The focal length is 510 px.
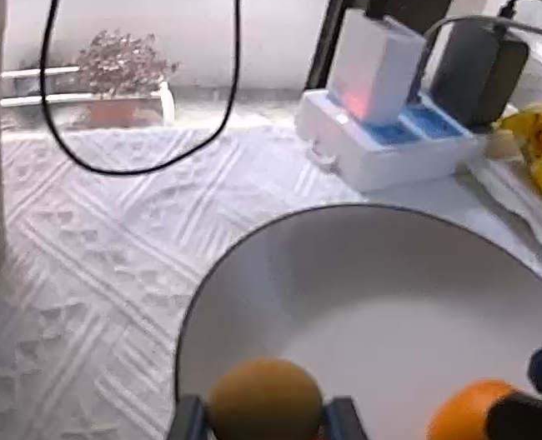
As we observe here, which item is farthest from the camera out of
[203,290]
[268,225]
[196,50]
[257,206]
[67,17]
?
[196,50]

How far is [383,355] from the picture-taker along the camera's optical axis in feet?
0.628

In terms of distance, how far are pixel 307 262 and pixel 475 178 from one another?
17.6cm

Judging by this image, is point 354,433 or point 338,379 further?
point 338,379

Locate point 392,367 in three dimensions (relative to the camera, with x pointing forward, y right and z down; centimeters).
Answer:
(18.8, 4.7, 5.6)

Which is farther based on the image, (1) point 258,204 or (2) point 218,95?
(2) point 218,95

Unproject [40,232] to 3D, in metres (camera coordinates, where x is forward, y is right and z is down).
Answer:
(0.207, -0.100, 0.004)

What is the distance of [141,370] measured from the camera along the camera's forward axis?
0.169 metres

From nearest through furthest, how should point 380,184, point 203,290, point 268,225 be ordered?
point 203,290 < point 268,225 < point 380,184

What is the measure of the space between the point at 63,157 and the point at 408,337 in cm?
18.9

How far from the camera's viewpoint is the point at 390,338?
0.198m

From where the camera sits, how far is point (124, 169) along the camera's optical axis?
0.834ft

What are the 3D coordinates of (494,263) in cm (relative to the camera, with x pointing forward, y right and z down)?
(21.6, 10.2, 1.8)

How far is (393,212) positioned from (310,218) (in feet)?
0.131

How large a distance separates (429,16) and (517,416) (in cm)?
32.4

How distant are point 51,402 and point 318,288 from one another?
0.110m

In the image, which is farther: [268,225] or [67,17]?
[67,17]

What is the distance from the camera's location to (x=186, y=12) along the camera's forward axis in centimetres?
161.1

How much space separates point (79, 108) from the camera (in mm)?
1480

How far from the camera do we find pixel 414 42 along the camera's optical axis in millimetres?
260

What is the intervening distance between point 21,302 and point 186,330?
0.248ft

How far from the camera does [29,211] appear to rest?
21.5cm

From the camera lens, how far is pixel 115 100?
1.481 metres
